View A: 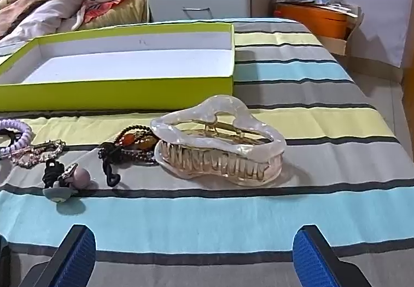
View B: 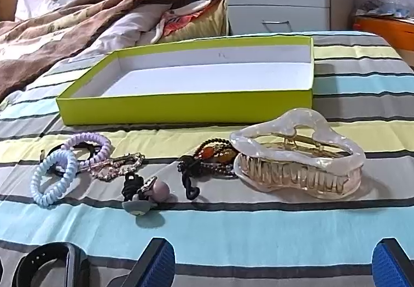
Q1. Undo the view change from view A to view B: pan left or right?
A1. right

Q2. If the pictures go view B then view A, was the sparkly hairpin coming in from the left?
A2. no

